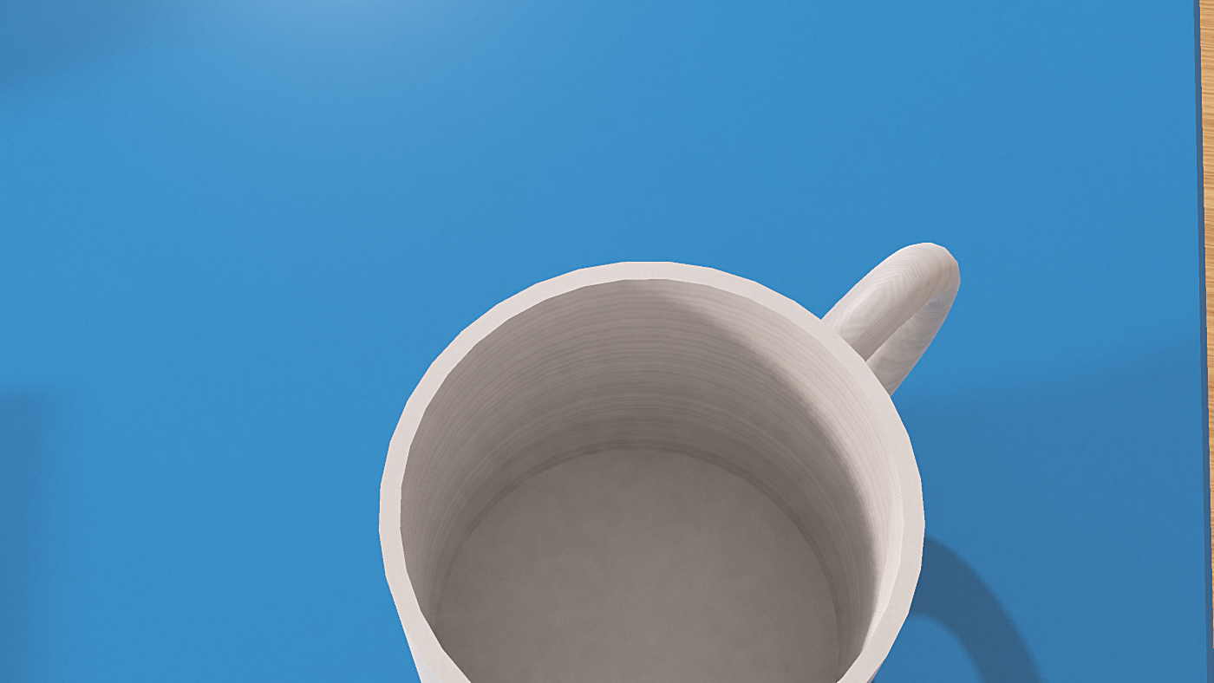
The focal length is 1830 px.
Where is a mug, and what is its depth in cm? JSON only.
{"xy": [664, 480], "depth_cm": 34.2}
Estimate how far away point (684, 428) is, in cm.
33.2
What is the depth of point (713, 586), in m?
0.334
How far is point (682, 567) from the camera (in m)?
0.335
